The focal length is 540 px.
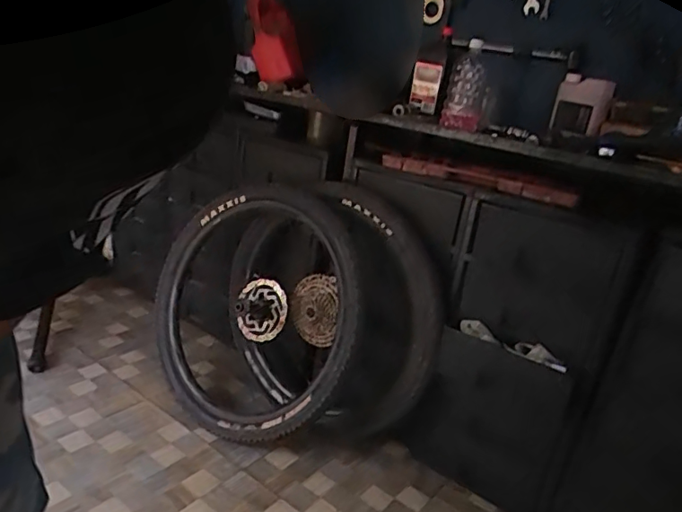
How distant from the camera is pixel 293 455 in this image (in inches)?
54.92

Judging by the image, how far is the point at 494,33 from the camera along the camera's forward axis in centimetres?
140.1

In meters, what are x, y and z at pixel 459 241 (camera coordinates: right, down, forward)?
(0.278, -0.035, 1.258)

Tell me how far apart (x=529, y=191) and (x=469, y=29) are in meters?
0.538

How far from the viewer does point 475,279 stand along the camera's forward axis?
1.231 meters

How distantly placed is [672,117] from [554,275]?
0.426 meters

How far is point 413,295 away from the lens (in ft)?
4.187

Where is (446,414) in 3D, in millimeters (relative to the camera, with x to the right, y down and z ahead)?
(269, 405, 1376)

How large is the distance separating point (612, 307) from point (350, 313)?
21.50 inches

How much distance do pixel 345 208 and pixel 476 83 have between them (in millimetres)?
439

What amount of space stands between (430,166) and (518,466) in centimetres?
71.1

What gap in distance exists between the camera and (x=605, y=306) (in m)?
1.024

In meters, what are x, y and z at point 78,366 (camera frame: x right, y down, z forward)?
(-0.795, 0.336, 1.631)

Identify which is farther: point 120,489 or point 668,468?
point 120,489

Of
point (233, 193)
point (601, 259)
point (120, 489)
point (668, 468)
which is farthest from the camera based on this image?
point (233, 193)

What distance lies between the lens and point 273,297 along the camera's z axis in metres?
1.472

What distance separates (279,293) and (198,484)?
50.8 centimetres

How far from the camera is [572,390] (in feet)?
3.705

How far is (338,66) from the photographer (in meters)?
1.722

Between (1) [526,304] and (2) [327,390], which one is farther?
(2) [327,390]

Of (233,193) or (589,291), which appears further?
(233,193)

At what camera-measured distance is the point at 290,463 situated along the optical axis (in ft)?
4.509

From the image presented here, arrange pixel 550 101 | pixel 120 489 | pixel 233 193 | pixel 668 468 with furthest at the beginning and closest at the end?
pixel 233 193 → pixel 550 101 → pixel 120 489 → pixel 668 468
